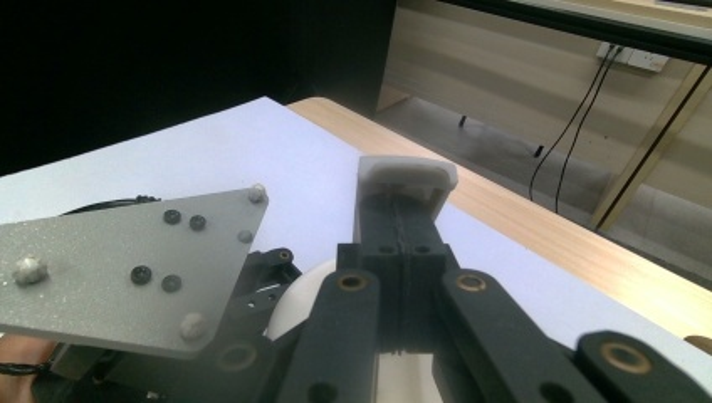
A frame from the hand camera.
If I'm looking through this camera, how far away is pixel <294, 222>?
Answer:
33.0 cm.
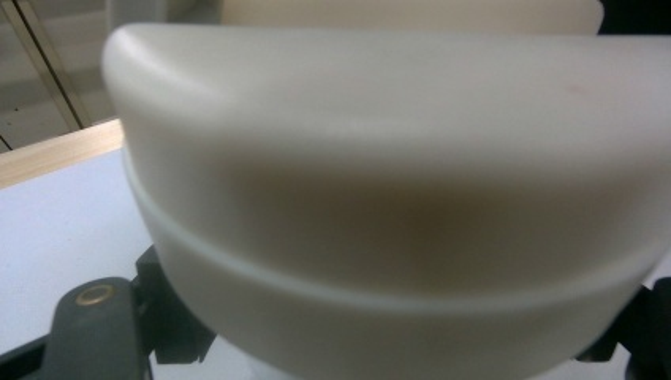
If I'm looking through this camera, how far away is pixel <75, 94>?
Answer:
111.3 cm.
